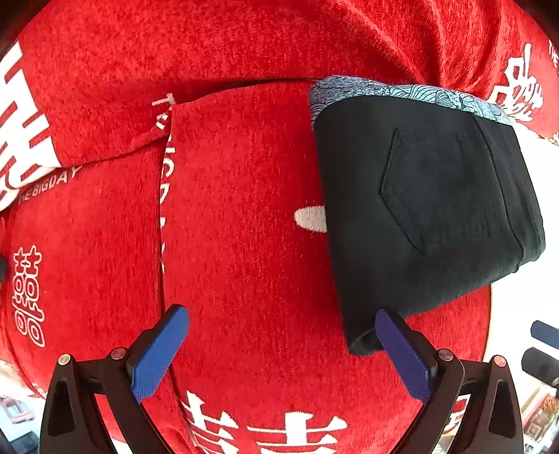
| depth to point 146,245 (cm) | 20.6 |
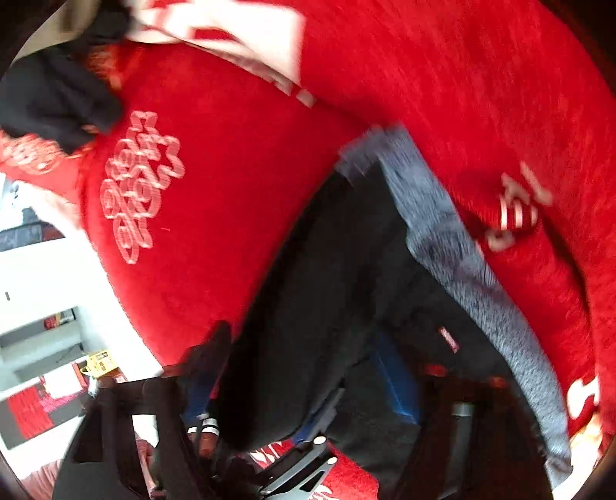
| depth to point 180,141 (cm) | 19.2 |
